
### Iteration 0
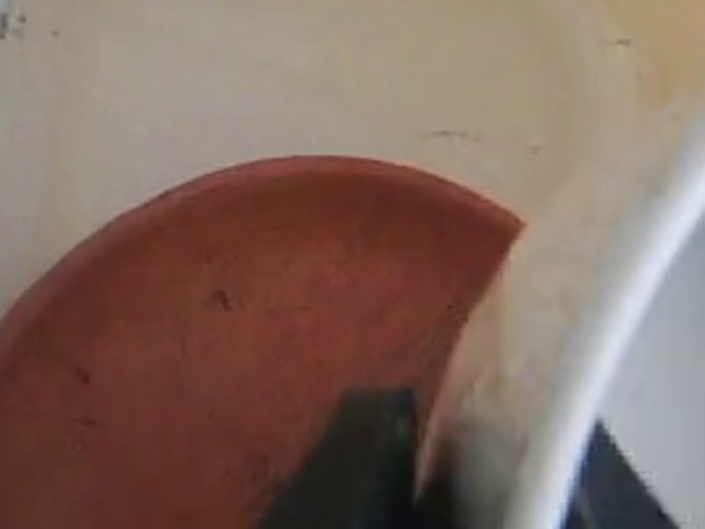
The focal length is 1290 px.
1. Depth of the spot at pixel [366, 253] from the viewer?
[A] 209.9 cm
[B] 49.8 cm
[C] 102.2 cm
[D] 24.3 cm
[D]
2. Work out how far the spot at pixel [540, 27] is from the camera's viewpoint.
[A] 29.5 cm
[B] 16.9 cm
[A]
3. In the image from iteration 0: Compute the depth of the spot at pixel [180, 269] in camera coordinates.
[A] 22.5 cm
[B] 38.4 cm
[A]

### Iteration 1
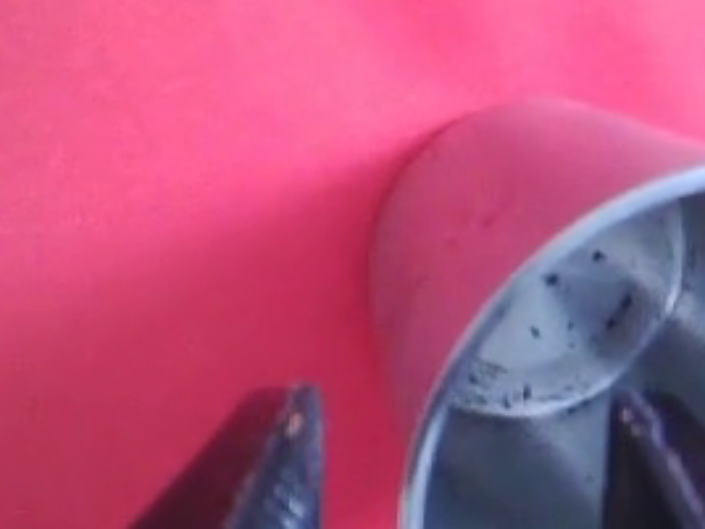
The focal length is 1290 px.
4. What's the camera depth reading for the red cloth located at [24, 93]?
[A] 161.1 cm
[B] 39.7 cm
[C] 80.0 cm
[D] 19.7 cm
[D]

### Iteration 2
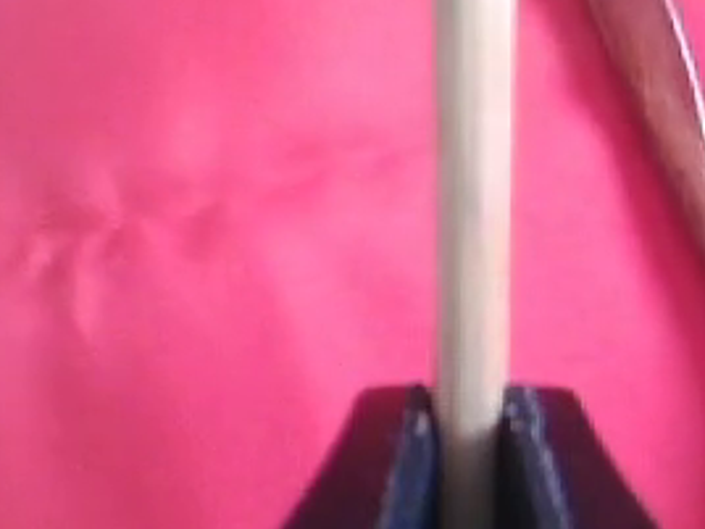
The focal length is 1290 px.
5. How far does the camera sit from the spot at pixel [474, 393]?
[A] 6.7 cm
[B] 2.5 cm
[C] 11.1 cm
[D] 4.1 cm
[C]
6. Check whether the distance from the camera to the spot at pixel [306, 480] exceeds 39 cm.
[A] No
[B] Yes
[A]
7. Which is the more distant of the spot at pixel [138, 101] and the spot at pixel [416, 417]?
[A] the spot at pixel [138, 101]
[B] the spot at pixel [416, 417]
[A]

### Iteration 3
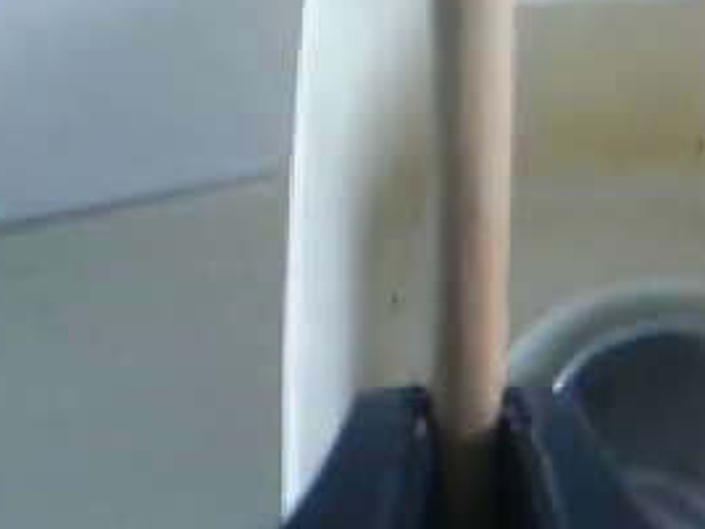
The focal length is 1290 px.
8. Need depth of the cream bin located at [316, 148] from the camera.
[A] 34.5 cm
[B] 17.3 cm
[A]
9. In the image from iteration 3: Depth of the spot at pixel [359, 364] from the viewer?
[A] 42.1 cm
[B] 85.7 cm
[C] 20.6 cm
[A]
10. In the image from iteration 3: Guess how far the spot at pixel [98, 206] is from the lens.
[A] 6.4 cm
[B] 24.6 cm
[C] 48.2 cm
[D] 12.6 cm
[C]
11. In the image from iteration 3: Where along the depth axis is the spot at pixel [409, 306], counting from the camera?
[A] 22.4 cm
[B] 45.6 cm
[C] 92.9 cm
[B]
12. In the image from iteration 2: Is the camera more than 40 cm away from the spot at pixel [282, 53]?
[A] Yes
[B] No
[B]
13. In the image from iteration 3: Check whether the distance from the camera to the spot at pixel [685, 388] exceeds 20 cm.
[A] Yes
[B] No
[A]
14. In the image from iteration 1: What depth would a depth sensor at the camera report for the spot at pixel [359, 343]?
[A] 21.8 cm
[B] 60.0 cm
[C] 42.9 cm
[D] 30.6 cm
[A]
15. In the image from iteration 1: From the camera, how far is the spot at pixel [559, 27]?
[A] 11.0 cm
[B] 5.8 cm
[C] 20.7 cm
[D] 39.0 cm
[C]
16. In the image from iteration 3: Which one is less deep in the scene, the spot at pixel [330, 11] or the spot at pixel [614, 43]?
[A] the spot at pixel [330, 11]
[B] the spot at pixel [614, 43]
[A]
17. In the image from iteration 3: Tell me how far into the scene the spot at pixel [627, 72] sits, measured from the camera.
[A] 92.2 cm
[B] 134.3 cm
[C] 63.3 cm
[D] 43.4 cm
[D]
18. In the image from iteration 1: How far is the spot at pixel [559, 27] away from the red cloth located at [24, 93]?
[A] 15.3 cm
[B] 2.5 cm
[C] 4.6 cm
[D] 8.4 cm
[D]
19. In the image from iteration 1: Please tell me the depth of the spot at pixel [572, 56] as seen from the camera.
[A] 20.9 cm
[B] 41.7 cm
[A]
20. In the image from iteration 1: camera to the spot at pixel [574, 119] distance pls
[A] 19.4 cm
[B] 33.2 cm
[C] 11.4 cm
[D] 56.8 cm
[A]
